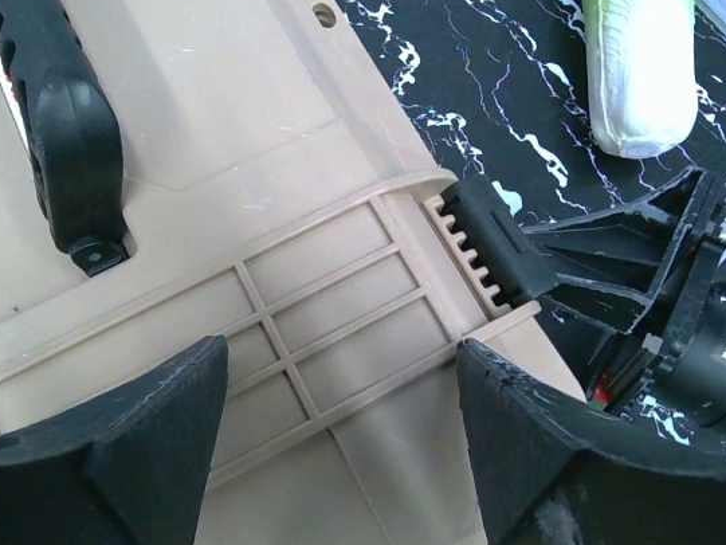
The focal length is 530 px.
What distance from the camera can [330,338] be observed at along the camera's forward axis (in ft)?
0.480

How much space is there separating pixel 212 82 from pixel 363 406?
0.114 meters

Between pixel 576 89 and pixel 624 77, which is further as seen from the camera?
pixel 576 89

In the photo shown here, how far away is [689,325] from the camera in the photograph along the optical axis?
213 mm

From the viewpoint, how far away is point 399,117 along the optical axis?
0.571 ft

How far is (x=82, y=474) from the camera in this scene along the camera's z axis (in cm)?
6.8

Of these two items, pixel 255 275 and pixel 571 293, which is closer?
pixel 255 275

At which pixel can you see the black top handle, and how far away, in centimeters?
(43, 93), 13.4 centimeters

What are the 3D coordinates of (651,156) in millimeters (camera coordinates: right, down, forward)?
(214, -86, 394)

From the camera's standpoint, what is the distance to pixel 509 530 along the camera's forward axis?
0.101m

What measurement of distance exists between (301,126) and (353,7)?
1.066 feet

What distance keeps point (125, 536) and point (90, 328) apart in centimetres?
7.9

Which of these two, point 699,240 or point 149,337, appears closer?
point 149,337

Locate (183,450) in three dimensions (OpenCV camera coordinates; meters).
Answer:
(-0.038, 0.038, 0.109)

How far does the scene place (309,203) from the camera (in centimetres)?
15.8

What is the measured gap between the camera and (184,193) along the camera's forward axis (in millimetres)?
158

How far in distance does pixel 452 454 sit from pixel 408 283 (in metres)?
0.049

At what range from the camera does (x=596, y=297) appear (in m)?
0.203
